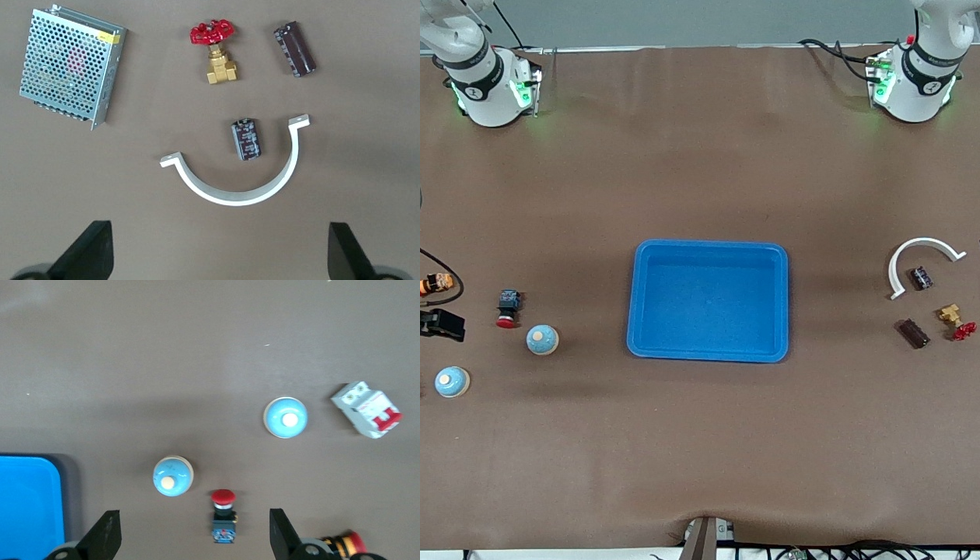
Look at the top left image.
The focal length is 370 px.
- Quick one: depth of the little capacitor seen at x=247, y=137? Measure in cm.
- About 46 cm.
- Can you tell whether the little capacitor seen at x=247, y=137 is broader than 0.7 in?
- Yes.
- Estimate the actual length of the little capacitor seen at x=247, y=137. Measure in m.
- About 0.05 m.
